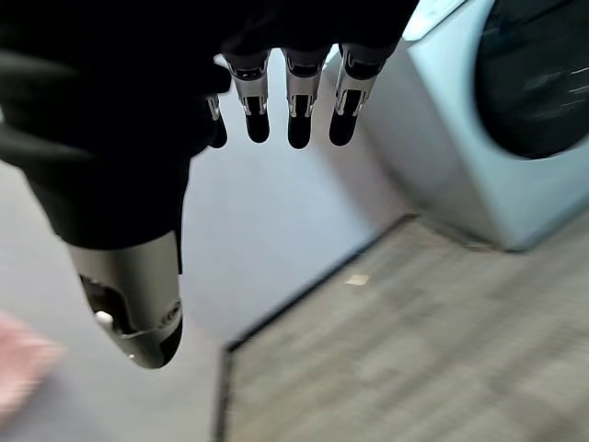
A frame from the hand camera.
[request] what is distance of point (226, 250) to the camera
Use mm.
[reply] approx. 1164 mm
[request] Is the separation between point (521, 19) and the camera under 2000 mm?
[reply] yep
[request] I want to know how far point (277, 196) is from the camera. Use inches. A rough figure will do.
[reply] approx. 46 in
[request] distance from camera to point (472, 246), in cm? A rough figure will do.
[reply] approx. 99 cm
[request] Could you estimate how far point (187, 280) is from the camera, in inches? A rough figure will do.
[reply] approx. 45 in
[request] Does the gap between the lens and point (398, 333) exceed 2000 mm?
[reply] nope
